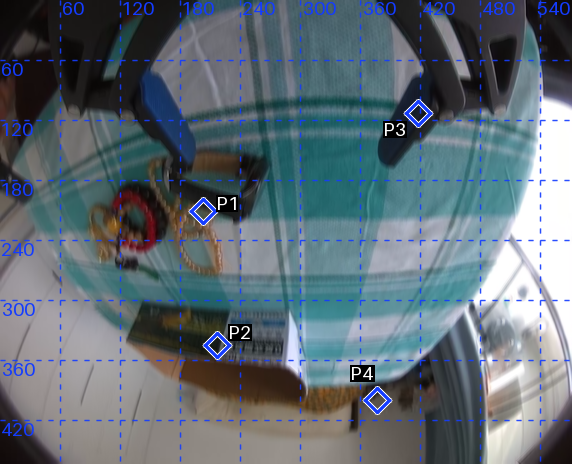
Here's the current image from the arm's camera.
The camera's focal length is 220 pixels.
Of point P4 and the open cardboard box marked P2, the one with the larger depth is point P4.
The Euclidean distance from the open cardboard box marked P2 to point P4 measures 97.3 inches.
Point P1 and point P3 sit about 7.1 inches from each other.
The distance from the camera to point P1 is 7.4 inches.
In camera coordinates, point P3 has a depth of 2.5 inches.
